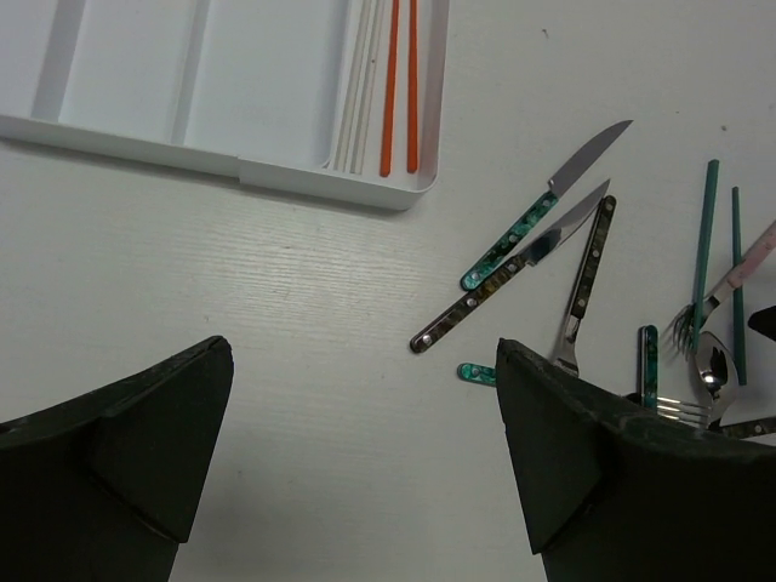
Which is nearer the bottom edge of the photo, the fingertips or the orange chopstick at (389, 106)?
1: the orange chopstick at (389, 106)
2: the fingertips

2

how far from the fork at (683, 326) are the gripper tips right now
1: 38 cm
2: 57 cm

1

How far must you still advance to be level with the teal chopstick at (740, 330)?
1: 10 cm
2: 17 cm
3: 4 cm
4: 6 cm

2

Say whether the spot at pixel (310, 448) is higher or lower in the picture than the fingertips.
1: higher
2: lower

2

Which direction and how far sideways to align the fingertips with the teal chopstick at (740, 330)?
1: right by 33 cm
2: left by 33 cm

1

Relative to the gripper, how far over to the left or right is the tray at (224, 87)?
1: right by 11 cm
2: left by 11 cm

2

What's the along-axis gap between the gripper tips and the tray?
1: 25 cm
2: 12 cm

1

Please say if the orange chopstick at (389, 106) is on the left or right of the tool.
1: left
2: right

2

